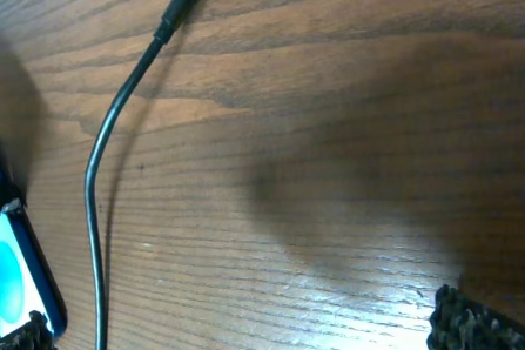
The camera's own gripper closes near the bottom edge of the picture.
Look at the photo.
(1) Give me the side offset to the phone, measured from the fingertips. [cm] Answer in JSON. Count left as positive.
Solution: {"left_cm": 13.3}
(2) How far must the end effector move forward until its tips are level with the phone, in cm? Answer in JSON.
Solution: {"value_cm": 12.1}
